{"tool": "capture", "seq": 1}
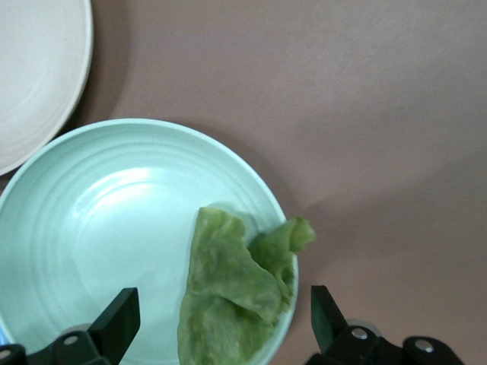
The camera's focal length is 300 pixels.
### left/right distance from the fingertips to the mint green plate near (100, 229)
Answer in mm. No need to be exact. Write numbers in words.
Left ninety millimetres

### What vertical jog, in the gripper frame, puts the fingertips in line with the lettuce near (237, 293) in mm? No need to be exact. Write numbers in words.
Down three millimetres

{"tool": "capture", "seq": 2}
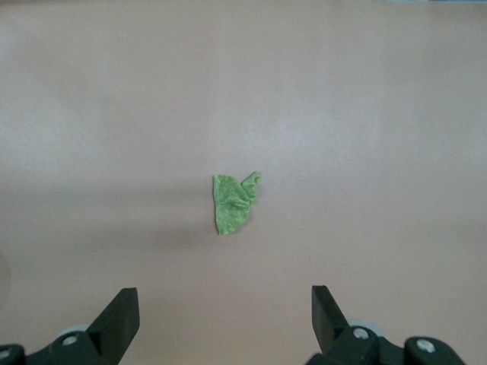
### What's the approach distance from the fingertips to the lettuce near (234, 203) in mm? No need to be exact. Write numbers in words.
Four hundred seven millimetres

